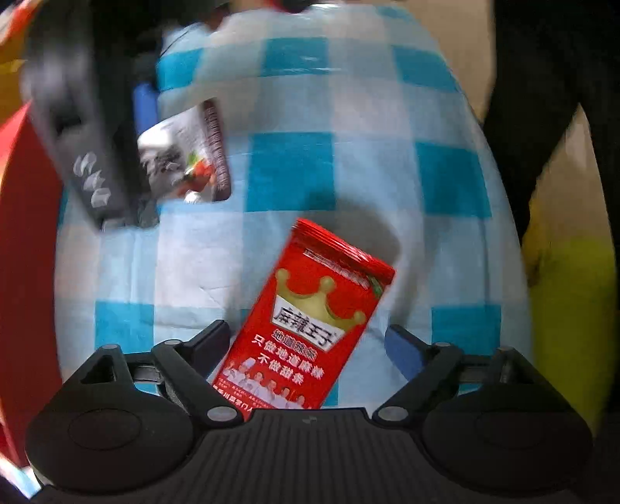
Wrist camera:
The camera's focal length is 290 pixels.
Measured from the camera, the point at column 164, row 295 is 159 mm away.
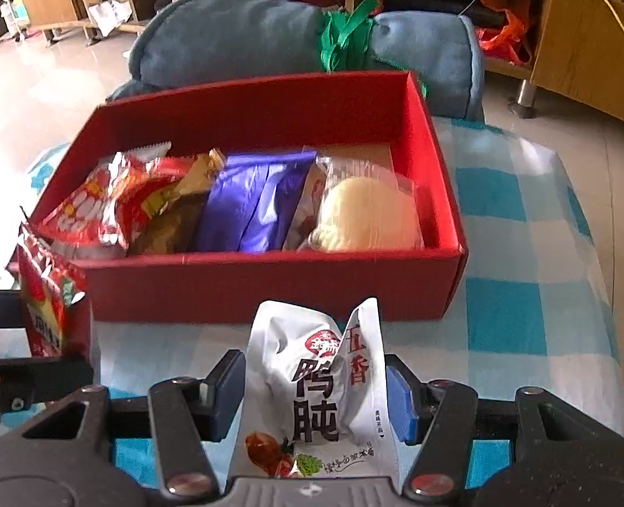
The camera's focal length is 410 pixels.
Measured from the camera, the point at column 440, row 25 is 384 mm away.
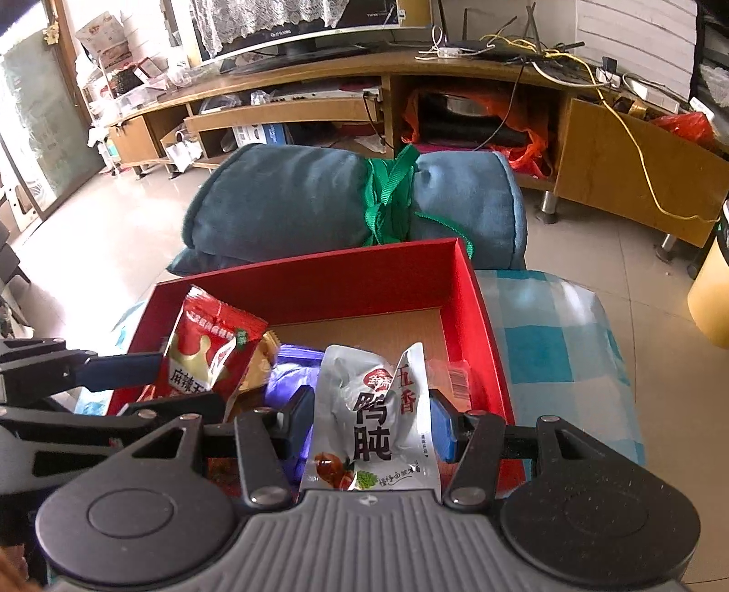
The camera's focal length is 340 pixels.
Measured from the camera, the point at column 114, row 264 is 962 mm away.
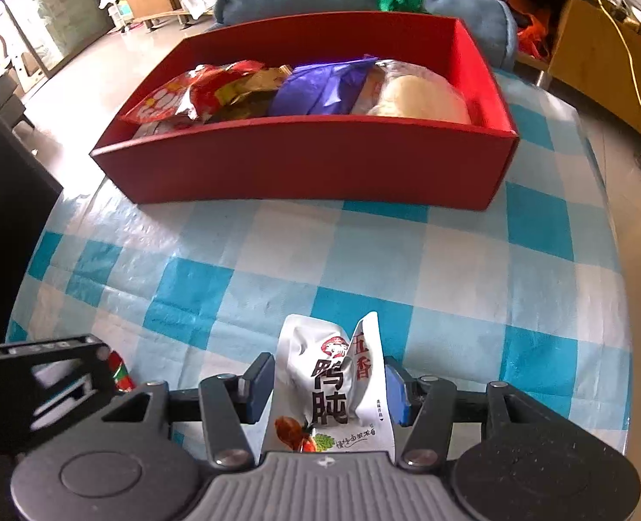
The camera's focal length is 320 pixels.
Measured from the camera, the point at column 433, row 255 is 187 mm away.
